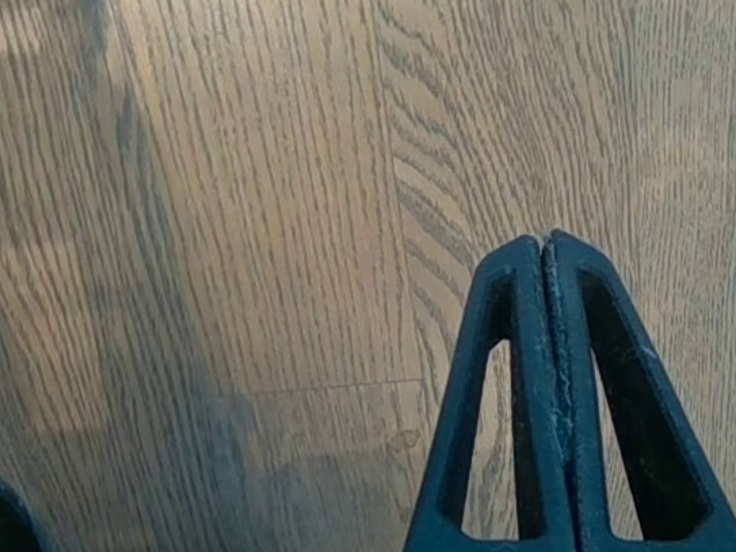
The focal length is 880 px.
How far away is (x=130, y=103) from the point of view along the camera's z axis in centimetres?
46.6

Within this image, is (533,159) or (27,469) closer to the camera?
(533,159)

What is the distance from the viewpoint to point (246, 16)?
0.441 metres

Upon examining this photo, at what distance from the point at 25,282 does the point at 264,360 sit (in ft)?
0.454

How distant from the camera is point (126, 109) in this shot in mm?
467

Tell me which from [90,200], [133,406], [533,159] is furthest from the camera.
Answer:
[133,406]

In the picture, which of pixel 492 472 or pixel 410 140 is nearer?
pixel 410 140

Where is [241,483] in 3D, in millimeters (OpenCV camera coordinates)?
(-76, 128, 545)

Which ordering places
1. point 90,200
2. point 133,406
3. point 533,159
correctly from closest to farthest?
point 533,159 → point 90,200 → point 133,406

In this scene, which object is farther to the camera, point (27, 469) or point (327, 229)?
point (27, 469)

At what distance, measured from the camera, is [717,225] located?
1.458ft

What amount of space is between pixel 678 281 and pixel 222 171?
0.250 meters

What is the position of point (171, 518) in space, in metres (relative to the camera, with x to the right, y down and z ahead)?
(-0.122, 0.153, 0.562)

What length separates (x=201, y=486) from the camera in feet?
1.804

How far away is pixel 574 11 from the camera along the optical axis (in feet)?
1.368

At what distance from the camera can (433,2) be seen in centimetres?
42.6

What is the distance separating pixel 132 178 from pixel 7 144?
0.215 feet

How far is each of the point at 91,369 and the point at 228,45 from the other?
0.682 feet

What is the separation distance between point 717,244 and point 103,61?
329mm

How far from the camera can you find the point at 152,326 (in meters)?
0.513

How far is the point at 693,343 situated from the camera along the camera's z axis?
0.469 meters

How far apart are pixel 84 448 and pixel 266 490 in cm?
11.2

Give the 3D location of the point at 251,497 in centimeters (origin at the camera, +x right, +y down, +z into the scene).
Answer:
(-7.1, 13.7, 54.9)
